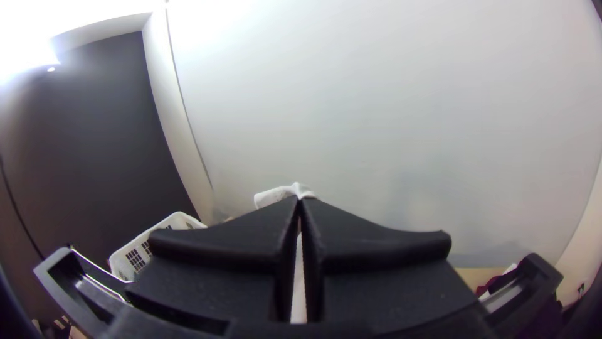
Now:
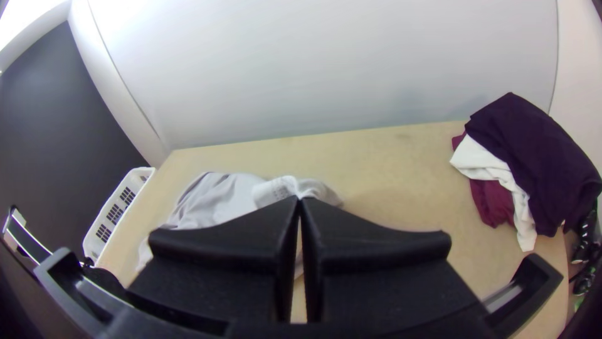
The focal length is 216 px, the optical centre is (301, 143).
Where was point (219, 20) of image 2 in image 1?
[313, 129]
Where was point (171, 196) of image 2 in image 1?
hidden
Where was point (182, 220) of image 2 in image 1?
hidden
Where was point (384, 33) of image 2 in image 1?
[456, 189]
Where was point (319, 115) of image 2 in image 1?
hidden
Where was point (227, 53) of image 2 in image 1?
[313, 162]
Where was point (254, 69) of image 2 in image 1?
[335, 184]
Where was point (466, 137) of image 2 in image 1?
[487, 293]
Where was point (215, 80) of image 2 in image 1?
[292, 177]
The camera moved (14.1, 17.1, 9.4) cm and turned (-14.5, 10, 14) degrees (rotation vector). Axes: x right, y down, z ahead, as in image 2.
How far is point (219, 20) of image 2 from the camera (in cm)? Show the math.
Match in image 1: (313, 129)
Lens distortion: too large to triangulate
Depth ≈ 54.1 cm
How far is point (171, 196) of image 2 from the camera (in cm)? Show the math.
Match in image 1: hidden, so can't triangulate
Depth ≈ 58.0 cm
